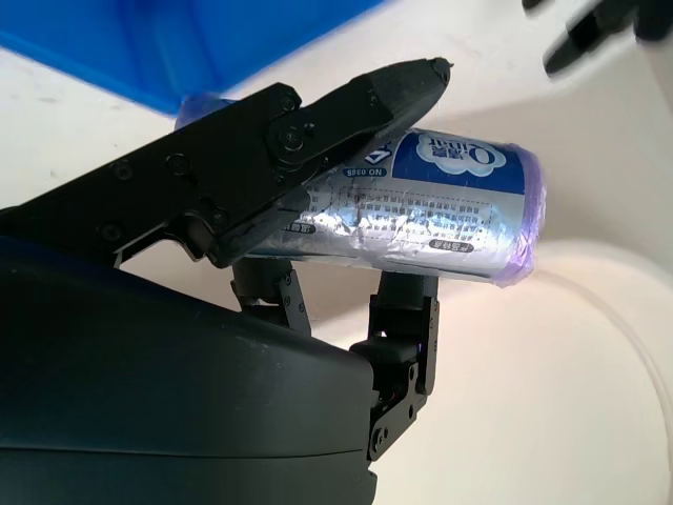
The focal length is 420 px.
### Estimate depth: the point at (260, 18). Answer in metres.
Its depth is about 0.23 metres.

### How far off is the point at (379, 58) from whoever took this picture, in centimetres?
I'd say 40 centimetres.

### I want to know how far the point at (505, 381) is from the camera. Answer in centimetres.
Somewhere near 73 centimetres.

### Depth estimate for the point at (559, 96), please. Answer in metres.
Roughly 0.76 metres from the viewpoint.

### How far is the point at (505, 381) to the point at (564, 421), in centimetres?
Best guess: 17 centimetres.

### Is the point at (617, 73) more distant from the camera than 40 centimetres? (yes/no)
yes

